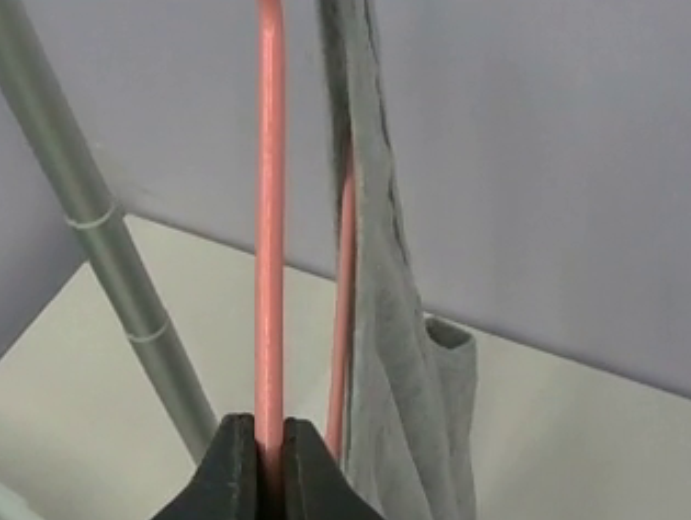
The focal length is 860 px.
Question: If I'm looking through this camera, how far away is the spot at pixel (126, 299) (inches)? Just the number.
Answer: 15.2

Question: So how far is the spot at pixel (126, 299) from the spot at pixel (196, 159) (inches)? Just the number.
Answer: 14.0

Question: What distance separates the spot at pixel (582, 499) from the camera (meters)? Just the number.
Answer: 0.592

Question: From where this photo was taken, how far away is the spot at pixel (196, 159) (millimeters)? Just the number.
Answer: 726

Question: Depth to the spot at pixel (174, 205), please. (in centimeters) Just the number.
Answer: 80.7

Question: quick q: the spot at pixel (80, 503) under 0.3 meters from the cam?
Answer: no

